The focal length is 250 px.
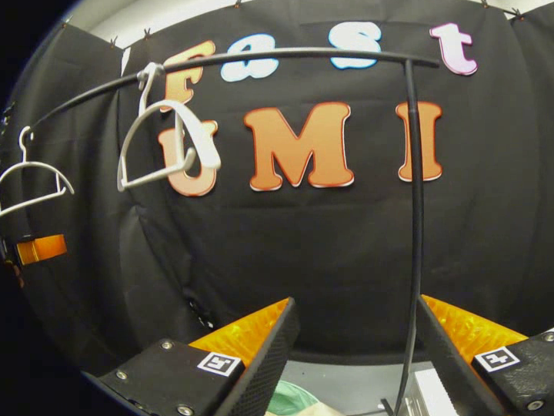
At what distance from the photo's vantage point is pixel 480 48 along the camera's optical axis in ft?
1.693

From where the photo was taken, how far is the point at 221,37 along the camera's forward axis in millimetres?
828

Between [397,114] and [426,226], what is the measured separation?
459 millimetres

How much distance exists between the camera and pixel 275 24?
75.7cm

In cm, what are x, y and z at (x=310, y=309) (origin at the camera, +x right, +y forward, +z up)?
(11.5, 96.7, -49.0)

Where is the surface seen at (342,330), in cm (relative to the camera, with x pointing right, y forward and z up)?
(24.8, 96.1, -63.5)

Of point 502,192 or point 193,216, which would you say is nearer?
point 502,192

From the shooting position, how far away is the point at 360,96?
0.717 m

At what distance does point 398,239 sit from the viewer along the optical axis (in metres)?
0.778

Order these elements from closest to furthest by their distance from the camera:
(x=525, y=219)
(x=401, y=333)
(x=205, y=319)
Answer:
(x=525, y=219) → (x=401, y=333) → (x=205, y=319)

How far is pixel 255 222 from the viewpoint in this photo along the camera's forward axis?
3.039 ft

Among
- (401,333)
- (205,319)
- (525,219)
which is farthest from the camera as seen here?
(205,319)

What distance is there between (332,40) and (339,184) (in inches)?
24.52

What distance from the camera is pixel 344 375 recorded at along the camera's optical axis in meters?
1.019

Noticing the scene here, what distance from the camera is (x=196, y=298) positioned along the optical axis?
1.163m

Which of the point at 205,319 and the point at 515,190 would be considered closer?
the point at 515,190

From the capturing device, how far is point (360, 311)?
0.901 meters

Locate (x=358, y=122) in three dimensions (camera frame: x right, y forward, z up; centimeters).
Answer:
(25.7, 73.7, 32.2)

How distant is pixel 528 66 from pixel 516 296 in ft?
4.015

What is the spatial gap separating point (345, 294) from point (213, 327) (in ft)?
2.673

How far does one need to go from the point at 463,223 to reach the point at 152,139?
1.350m

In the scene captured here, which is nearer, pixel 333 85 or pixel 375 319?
pixel 333 85

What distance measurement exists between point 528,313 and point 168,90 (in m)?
2.107
